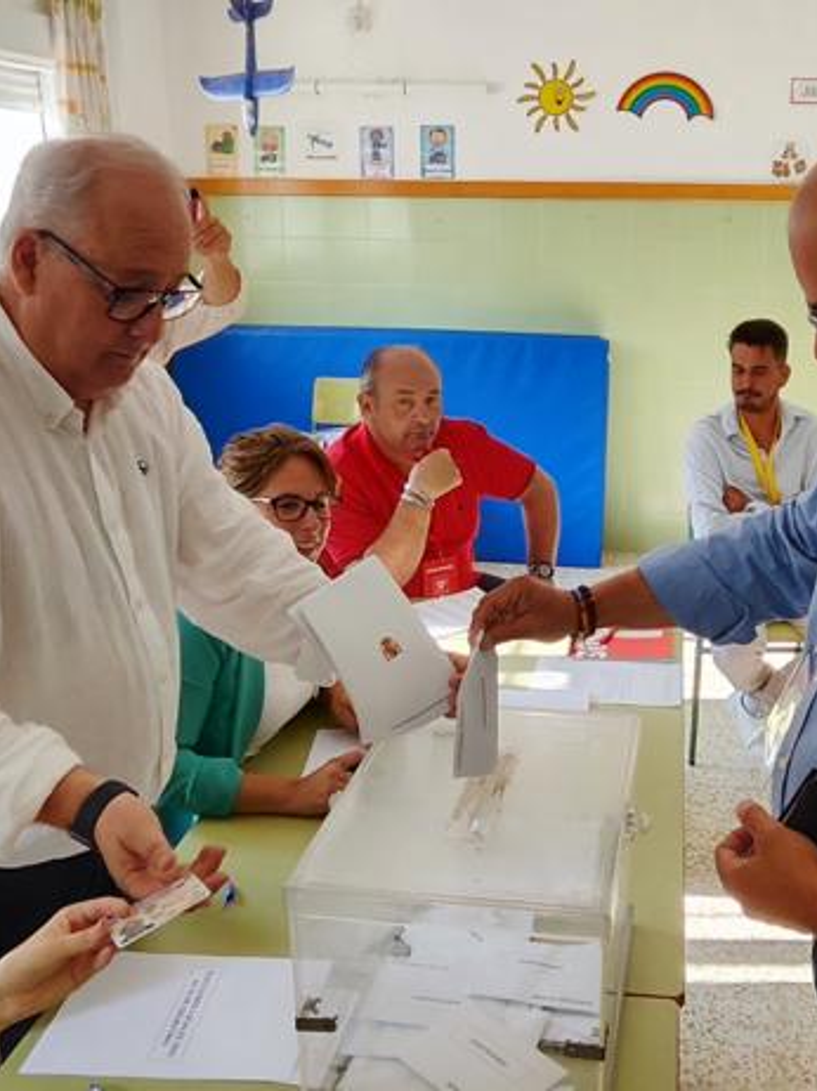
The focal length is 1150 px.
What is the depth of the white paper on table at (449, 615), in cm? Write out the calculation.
Endpoints: (414, 611), (485, 594)
Real size ≈ 17.6 cm
Size in the image = √((485 − 414)² + (611 − 594)²) = 73 px
Distance from the camera = focal length × real size ÷ size in the image = 1150 × 17.6 ÷ 73 = 277.3 cm
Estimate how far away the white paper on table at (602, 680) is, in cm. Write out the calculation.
Endpoints: (538, 666), (684, 670)
Real size ≈ 30.3 cm
Size in the image = √((684 − 538)² + (670 − 666)²) = 146 px
Distance from the camera = focal length × real size ÷ size in the image = 1150 × 30.3 ÷ 146 = 238.7 cm
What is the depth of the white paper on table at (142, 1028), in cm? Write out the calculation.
Endpoints: (21, 1066), (298, 1074)
Real size ≈ 32.5 cm
Size in the image = √((298 − 21)² + (1074 − 1066)²) = 277 px
Distance from the camera = focal length × real size ÷ size in the image = 1150 × 32.5 ÷ 277 = 134.9 cm
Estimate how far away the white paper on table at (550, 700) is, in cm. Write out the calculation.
Endpoints: (498, 697), (590, 702)
Real size ≈ 18.3 cm
Size in the image = √((590 − 498)² + (702 − 697)²) = 92 px
Distance from the camera = focal length × real size ÷ size in the image = 1150 × 18.3 ÷ 92 = 228.8 cm
